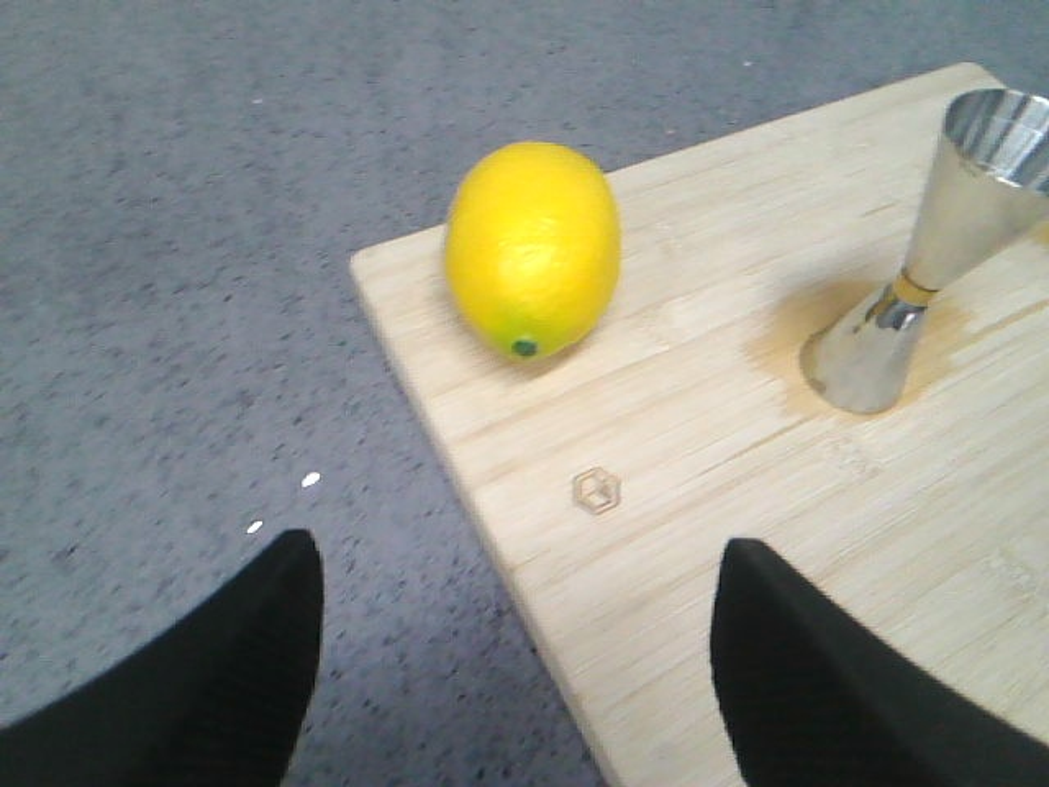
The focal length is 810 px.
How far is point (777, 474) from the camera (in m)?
0.291
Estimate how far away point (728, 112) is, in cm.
44.2
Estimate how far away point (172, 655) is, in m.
0.080
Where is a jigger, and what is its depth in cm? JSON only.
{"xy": [985, 197], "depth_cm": 23.0}
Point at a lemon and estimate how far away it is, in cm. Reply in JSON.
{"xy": [533, 220], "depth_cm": 26.7}
